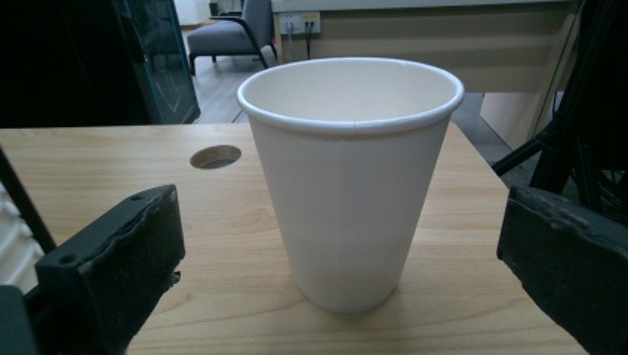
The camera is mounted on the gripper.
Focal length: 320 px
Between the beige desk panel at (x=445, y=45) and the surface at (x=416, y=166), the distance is 148 centimetres.
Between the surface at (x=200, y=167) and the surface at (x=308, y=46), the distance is 120 centimetres.
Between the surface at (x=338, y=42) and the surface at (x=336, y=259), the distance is 140 centimetres.
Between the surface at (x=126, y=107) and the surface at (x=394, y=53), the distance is 117 centimetres.
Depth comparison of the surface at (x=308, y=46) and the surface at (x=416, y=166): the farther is the surface at (x=308, y=46).
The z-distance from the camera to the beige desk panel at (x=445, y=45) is 137 centimetres.
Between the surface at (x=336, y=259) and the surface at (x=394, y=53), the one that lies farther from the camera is the surface at (x=394, y=53).
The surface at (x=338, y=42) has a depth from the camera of 139 centimetres.
